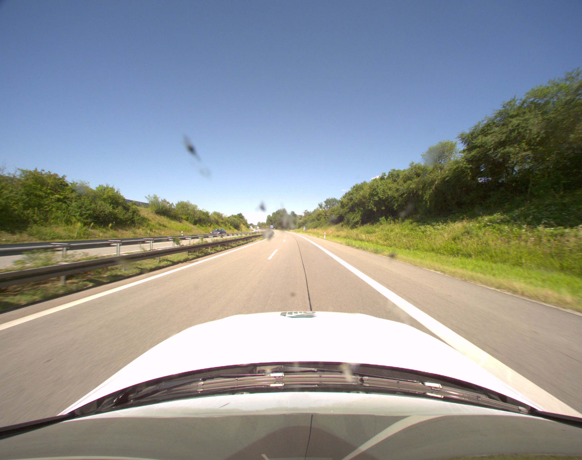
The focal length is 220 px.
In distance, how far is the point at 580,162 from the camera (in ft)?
36.7

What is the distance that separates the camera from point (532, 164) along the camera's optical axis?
11.0 m

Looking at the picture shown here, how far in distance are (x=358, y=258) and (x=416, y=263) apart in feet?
8.64

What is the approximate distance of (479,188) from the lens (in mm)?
16924

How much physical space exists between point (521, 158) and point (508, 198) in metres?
3.94

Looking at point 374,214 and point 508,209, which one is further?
point 374,214

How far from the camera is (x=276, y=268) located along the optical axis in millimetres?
8862

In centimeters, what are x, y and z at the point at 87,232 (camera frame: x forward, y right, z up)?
(2403, -2296, -42)

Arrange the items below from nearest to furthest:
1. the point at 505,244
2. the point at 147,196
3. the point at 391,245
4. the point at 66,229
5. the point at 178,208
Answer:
the point at 505,244 < the point at 391,245 < the point at 66,229 < the point at 147,196 < the point at 178,208

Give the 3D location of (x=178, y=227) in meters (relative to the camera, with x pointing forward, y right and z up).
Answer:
(45.99, -24.57, 0.24)

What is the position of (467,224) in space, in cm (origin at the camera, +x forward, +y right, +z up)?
(1400, 1110, 25)

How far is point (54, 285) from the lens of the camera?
5.71 m

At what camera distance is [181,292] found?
561 centimetres

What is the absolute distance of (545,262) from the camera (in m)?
7.94

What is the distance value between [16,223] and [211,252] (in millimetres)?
18613

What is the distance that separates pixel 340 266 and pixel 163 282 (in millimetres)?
6351

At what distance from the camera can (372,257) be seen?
1140 cm

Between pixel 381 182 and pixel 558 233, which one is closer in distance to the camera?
pixel 558 233

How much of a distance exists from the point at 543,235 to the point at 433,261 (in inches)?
158

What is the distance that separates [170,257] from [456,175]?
19.7m

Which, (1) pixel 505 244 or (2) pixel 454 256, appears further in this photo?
(2) pixel 454 256

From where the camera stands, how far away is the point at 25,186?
21.1 metres

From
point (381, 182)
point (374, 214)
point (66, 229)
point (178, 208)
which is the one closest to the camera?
point (66, 229)
